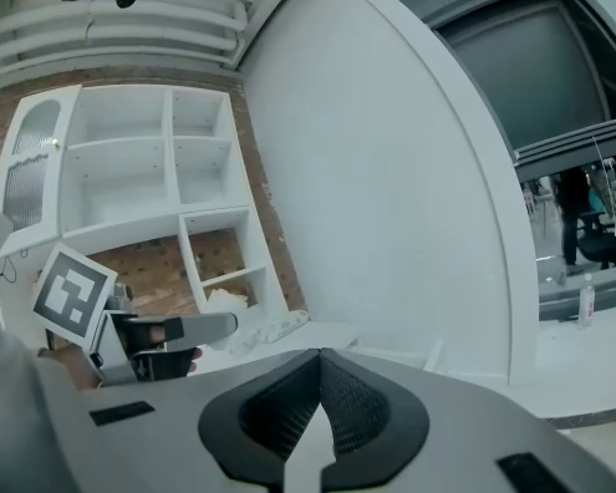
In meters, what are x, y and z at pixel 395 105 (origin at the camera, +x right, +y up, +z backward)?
(0.294, 0.506, -0.539)

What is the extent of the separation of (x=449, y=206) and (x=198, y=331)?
0.679m

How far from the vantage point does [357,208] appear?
747 mm

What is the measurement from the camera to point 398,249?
0.653 metres

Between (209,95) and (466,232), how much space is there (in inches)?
47.29

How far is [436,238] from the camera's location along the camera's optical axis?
1.791 ft

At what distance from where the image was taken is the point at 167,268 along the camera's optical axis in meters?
0.748

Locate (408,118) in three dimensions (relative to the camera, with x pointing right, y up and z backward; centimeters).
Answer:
(33.1, 44.0, -52.0)

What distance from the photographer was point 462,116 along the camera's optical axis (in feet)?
1.292

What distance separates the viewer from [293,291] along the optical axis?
111.9cm

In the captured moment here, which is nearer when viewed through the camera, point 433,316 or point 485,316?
point 485,316

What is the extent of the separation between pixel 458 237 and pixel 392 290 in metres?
0.328

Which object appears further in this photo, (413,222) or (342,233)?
(342,233)

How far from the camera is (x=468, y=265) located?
48.0 cm

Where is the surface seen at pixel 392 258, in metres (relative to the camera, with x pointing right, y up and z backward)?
(0.324, -0.044, -0.677)

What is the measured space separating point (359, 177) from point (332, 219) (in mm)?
226

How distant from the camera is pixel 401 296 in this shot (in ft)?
2.223

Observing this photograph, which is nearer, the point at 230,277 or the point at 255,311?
the point at 230,277

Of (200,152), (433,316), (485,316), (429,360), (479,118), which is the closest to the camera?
(429,360)

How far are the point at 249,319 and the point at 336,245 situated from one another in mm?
536

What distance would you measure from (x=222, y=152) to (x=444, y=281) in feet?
3.474

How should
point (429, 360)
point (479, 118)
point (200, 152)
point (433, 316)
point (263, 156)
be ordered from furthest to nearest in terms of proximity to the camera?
point (263, 156) > point (200, 152) > point (433, 316) > point (479, 118) > point (429, 360)

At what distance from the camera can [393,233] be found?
0.654 meters
